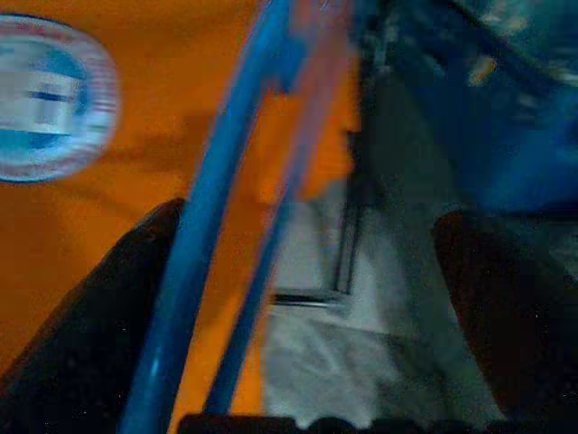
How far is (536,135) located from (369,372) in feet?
1.880

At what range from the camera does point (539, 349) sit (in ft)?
0.210

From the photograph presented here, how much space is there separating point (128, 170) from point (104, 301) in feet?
0.516

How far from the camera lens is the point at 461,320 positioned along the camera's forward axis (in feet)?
0.294

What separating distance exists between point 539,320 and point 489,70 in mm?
493

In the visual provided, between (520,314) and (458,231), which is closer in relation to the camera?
(520,314)

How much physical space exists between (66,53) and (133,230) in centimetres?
14.2

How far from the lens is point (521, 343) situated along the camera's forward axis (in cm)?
6.9

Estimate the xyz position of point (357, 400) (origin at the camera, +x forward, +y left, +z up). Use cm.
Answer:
(73.9, -13.0, -38.0)

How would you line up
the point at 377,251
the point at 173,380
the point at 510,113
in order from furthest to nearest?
the point at 377,251
the point at 510,113
the point at 173,380

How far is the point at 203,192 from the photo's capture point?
74 mm

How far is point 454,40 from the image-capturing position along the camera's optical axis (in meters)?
0.545

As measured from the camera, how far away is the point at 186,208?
0.072m

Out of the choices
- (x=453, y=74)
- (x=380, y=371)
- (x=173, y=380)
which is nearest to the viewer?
(x=173, y=380)

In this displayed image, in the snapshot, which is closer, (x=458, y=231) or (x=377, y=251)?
(x=458, y=231)

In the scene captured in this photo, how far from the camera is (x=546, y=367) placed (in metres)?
0.062

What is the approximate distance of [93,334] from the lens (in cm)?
6.1

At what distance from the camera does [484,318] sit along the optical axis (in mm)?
81

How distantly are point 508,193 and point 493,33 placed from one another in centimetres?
20.3

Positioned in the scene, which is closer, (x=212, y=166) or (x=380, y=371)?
(x=212, y=166)

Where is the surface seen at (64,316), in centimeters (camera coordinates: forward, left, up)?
(6.3, 4.0, -1.8)

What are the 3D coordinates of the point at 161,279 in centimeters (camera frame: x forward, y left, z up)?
(7.2, 2.6, -1.3)
